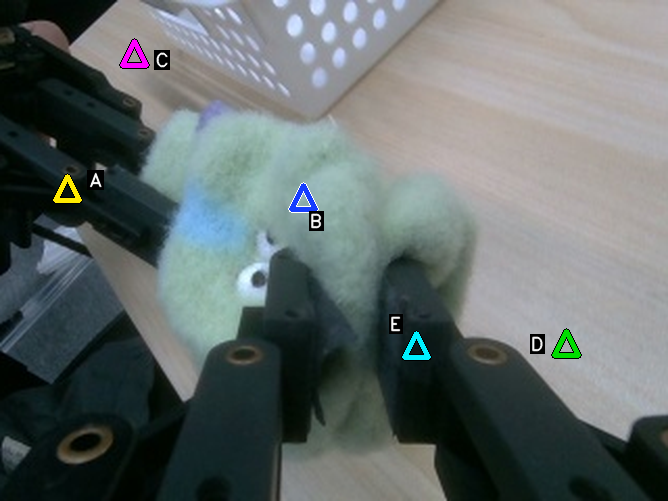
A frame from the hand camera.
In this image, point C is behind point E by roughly 12 inches.
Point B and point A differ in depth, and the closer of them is point B.
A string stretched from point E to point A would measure 5 inches.
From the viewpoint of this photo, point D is 6 inches away.
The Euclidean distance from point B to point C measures 15 inches.
